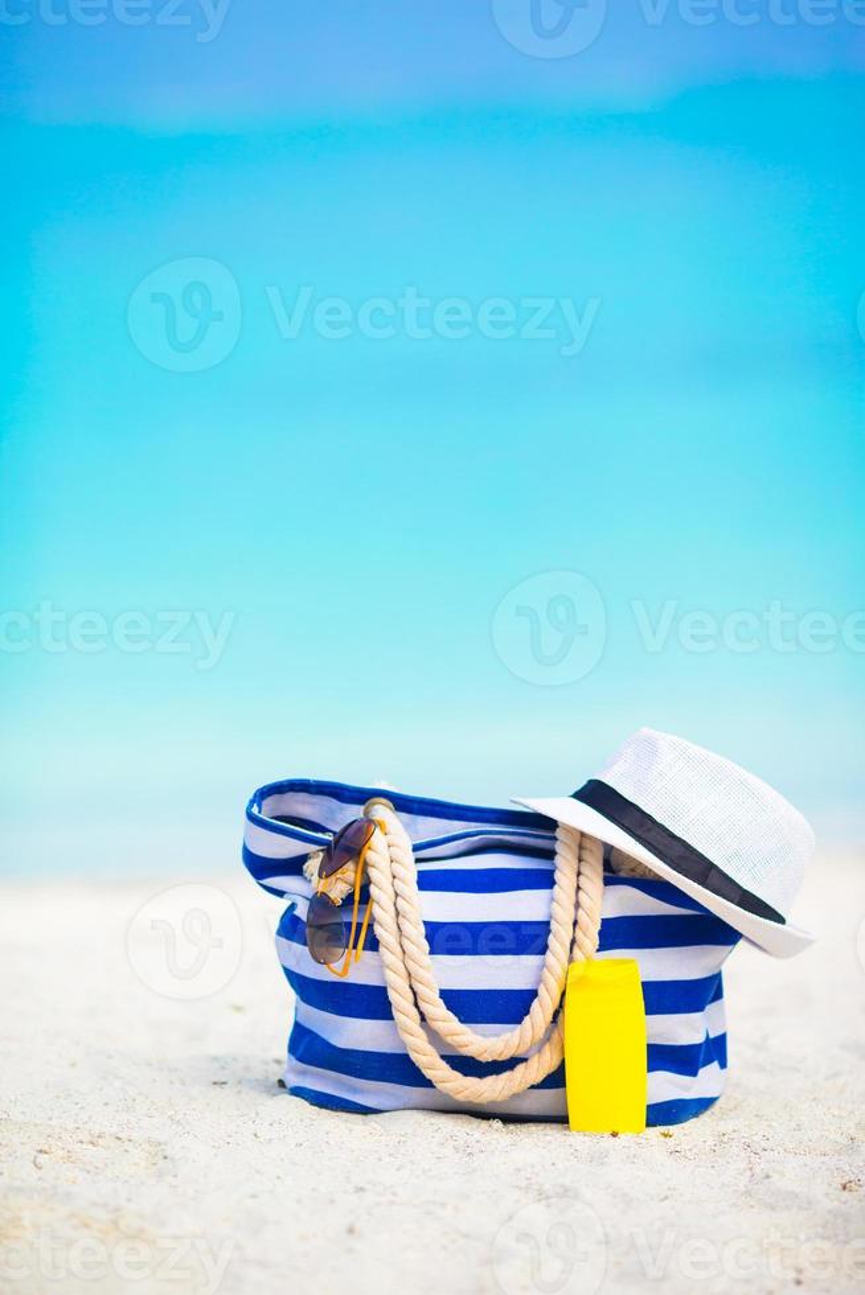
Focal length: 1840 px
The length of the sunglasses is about 0.14 meters.
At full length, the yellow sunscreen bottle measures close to 0.15 meters.
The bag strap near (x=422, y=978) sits 1.64 meters from the camera.
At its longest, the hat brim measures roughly 0.29 meters.
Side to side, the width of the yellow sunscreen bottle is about 0.07 meters.
